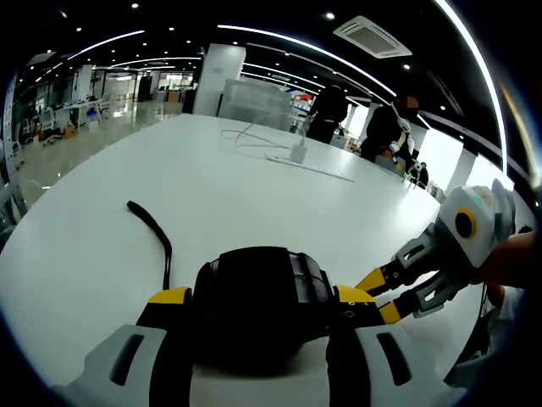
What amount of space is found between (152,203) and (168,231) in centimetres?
6.1

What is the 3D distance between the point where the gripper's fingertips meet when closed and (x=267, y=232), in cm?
11.6

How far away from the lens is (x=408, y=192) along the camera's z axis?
0.787m

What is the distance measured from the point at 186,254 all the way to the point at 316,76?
254.83 inches

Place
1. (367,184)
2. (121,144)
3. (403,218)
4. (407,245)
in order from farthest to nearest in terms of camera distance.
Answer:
(367,184) > (403,218) > (121,144) > (407,245)

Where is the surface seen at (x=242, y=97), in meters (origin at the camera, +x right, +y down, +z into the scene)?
(-0.146, -0.654, 0.938)

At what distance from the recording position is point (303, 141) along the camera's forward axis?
0.470 m

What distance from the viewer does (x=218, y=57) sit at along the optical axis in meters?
3.264

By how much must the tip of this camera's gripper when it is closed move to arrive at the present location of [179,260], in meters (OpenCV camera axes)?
(-0.090, -0.003, 0.043)

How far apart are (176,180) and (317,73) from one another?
6149mm

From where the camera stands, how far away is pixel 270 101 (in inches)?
38.81

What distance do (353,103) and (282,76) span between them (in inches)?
99.59

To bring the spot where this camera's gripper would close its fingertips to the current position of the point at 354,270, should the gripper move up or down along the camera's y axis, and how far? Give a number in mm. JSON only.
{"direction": "down", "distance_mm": 28}

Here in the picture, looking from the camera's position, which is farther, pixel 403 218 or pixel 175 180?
pixel 403 218

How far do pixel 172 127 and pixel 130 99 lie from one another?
5.420 meters

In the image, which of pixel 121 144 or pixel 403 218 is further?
pixel 403 218

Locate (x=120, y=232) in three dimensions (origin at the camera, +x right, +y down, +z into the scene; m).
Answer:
(-0.170, 0.031, 0.155)

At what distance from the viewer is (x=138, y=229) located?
169 millimetres

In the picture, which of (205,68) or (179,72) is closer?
(205,68)

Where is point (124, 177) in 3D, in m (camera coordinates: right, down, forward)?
(-0.249, -0.049, 0.239)

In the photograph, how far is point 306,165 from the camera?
50.9cm

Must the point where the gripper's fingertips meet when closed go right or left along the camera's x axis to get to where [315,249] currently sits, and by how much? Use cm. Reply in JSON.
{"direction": "right", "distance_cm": 6.1}

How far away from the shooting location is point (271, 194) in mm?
313

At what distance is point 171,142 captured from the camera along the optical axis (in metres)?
0.417

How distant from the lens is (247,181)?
0.330 m

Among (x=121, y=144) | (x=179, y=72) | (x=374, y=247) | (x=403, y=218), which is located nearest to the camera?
(x=374, y=247)

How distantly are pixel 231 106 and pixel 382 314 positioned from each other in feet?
3.678
